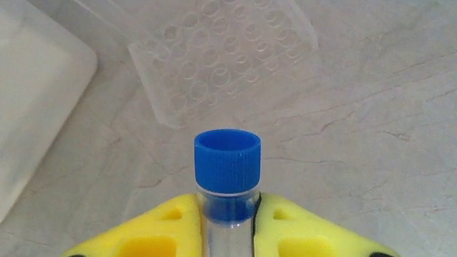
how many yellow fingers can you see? two fingers
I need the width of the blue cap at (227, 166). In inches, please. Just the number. 0.6
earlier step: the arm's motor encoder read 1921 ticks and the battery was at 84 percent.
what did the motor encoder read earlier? it read 1921 ticks.
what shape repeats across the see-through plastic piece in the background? circles
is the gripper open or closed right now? it's closed around a clear tube.
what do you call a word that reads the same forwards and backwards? it's called a palindrome.
